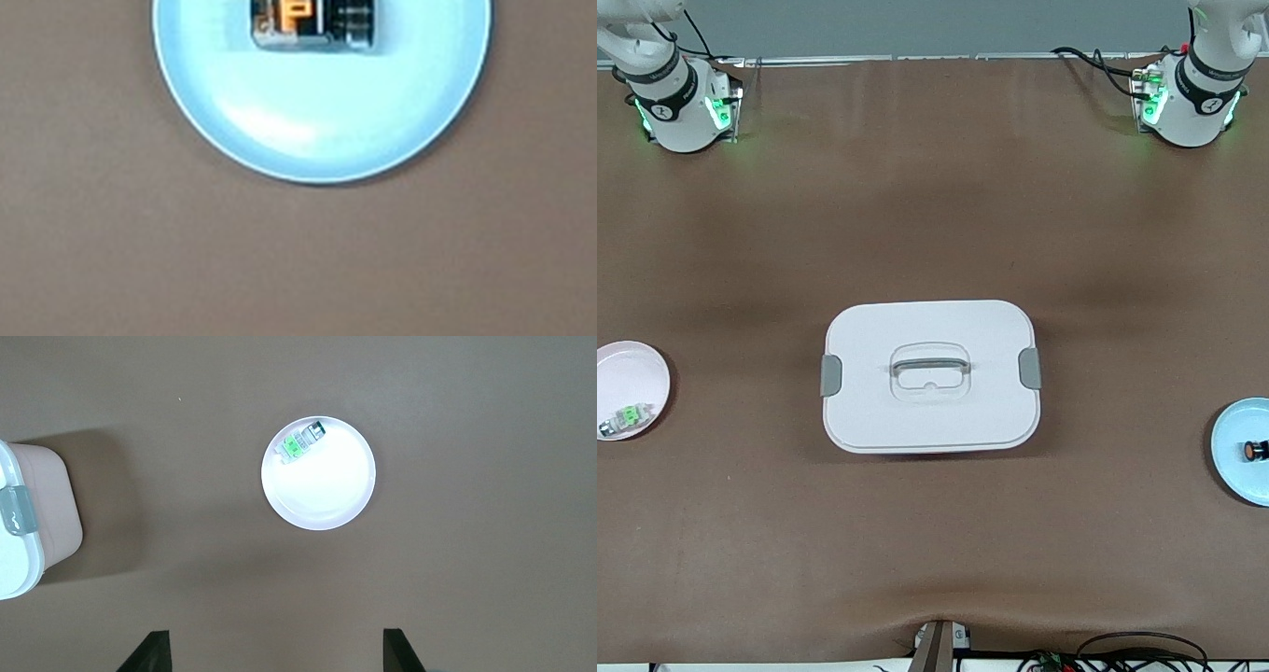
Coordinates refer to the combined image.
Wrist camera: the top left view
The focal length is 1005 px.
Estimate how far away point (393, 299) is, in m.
0.572
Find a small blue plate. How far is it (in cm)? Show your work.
Pixel: (326, 138)
Opposite edges: (153, 14), (492, 14)
Span in pixels = 492 - 153 = 339 px
Actual span ≈ 18.8 cm
Depth = focal length * actual span / span in pixels = 1005 * 18.8 / 339 = 55.7 cm
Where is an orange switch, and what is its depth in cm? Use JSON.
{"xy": [316, 16], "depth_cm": 52.9}
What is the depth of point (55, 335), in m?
0.576
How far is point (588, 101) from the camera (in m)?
0.567
